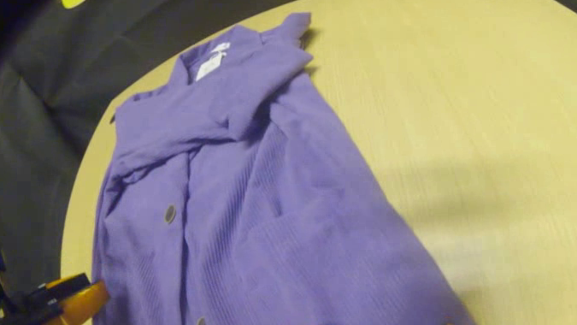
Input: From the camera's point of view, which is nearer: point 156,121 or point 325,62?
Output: point 325,62
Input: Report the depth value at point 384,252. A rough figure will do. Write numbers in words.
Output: fifteen centimetres
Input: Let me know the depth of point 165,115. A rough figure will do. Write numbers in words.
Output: forty centimetres
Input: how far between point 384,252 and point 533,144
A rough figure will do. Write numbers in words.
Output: fifteen centimetres
